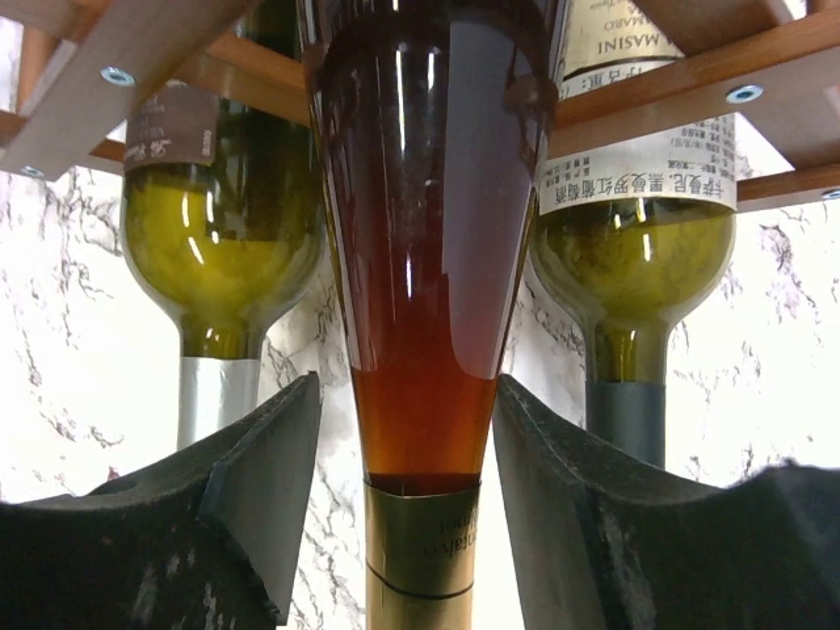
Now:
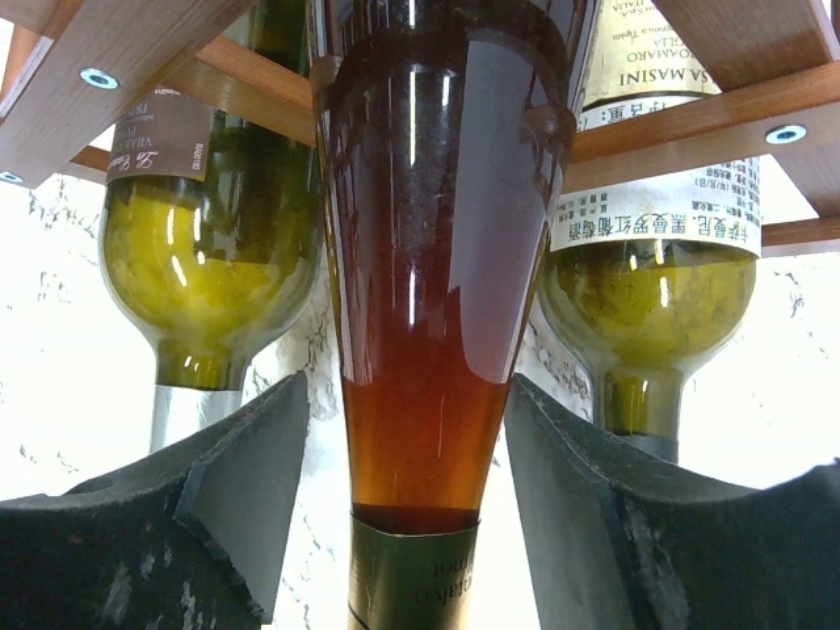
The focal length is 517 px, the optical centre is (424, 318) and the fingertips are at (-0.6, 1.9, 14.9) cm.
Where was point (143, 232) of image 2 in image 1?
[160, 217]
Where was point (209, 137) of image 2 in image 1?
[215, 124]
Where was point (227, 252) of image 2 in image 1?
[238, 232]
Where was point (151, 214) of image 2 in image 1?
[167, 200]
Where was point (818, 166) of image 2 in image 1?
[784, 121]
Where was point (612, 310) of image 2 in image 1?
[603, 269]
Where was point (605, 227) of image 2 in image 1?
[588, 189]
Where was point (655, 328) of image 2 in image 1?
[642, 283]
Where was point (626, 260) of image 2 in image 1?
[611, 220]
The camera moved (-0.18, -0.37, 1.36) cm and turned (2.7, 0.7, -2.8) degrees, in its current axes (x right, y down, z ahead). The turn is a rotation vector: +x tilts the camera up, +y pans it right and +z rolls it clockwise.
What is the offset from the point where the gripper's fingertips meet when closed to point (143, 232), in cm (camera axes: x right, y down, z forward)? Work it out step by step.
Same point in image 1: (160, 217)
Lens distortion: small
With the camera's turn undone = (160, 217) rotated by (-2.7, -0.7, 2.8) degrees = (159, 229)
Shift in x = 159 - 143 = 16 px
Pixels from centre = 159 - 424 = -265 px
Depth = (focal length * move right - pixels from centre * move ahead) / shift = (517 * (-0.18) - (-265) * 1.36) / 16 = (-93.06 - (-360.4)) / 16 = 267.34 / 16 = 16.7 cm
Right of the camera = (x - centre x) * depth / focal length = (143 - 424) * 16.7 / 517 = -9.1 cm
Down from the camera = (y - centre y) * depth / focal length = (232 - 318) * 16.7 / 517 = -2.8 cm
From the fingertips = (right, down, depth) - fingertips = (-9.1, -2.8, 16.7) - (-0.6, 1.9, 14.9) = (-8.5, -4.7, 1.8) cm
Would closing now pinch that exact spot? no
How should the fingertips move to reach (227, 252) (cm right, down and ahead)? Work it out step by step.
Same point in image 1: (238, 232)
Lens distortion: small
With the camera's turn undone = (238, 232) rotated by (-2.7, -0.7, 2.8) degrees = (236, 247)
Shift in x = 236 - 227 = 9 px, too small to triangulate
Depth ≈ 16.1 cm
Right of the camera = (x - centre x) * depth / focal length = (227 - 424) * 16.1 / 517 = -6.1 cm
Down from the camera = (y - centre y) * depth / focal length = (252 - 318) * 16.1 / 517 = -2.1 cm
From the fingertips = (right, down, depth) - fingertips = (-6.1, -2.1, 16.1) - (-0.6, 1.9, 14.9) = (-5.5, -4.0, 1.2) cm
Would closing now pinch that exact spot? no
